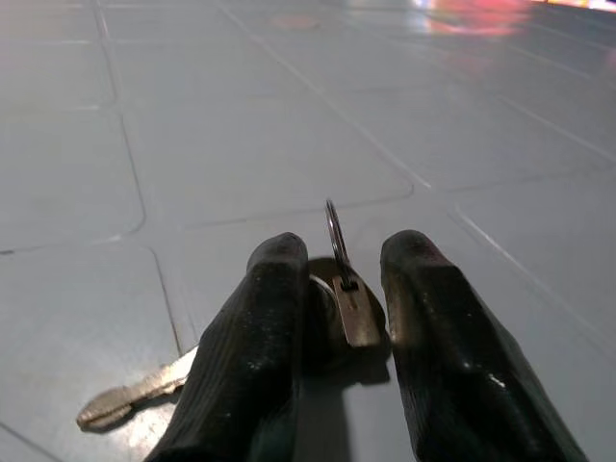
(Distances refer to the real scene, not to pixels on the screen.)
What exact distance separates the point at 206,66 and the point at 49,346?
209 mm

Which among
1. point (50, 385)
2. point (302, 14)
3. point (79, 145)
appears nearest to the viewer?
point (50, 385)

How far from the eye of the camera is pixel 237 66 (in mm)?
262

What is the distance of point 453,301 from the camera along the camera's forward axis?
0.069m

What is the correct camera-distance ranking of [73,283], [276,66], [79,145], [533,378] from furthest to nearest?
[276,66] > [79,145] > [73,283] > [533,378]

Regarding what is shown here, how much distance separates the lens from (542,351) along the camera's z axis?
108 millimetres

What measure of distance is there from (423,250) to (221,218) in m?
0.078

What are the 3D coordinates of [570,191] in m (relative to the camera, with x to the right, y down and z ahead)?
(0.121, -0.016, 0.177)

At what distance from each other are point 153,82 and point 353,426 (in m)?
0.220

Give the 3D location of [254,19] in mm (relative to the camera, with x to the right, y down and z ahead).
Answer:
(-47, -191, 360)

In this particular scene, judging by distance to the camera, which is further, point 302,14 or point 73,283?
point 302,14

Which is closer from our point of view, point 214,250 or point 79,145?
point 214,250

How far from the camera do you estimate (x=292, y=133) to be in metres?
0.194

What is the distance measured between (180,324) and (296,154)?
0.325ft

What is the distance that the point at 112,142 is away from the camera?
176mm

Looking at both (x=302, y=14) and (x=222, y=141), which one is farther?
(x=302, y=14)

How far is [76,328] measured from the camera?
10.3cm

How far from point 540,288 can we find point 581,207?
0.064 meters

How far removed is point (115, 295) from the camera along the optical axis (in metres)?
0.112

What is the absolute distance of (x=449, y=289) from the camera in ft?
0.234

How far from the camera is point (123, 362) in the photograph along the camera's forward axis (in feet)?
0.317

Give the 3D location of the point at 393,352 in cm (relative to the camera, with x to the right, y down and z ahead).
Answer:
(2.3, 3.3, 10.1)

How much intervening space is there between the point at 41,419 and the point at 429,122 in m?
0.210
